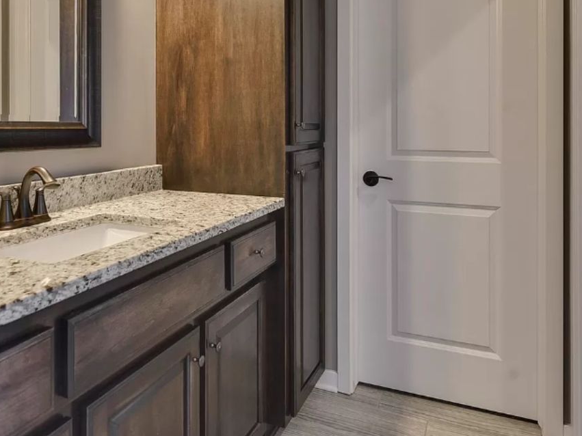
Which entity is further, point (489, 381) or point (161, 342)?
point (489, 381)

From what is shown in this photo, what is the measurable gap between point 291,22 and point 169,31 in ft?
1.52

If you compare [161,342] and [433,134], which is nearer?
[161,342]

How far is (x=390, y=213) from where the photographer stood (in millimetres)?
2189

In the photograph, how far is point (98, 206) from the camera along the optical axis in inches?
62.2

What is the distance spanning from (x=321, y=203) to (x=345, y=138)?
0.28 m

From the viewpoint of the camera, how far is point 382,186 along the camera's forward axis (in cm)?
219

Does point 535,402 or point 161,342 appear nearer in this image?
point 161,342

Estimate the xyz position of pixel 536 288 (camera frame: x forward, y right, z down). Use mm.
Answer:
(1998, 924, 264)

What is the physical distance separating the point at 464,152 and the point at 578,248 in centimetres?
78

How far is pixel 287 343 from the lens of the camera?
181 cm

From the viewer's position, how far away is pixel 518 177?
78.3 inches

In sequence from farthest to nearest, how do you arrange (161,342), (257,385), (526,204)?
(526,204), (257,385), (161,342)

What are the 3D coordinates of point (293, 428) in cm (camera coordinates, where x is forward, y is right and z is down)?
(198, 1, 80)

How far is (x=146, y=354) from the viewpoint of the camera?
41.4 inches

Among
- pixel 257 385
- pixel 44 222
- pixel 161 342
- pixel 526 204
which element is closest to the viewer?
pixel 161 342

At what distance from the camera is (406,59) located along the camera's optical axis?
2.10m

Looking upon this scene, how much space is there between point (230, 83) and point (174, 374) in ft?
3.41

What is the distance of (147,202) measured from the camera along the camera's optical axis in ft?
5.41

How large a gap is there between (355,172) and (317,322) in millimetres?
645

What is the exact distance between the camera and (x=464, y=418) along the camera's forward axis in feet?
6.83

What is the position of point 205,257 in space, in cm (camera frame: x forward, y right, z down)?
(124, -21, 10)

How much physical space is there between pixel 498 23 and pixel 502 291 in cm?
102
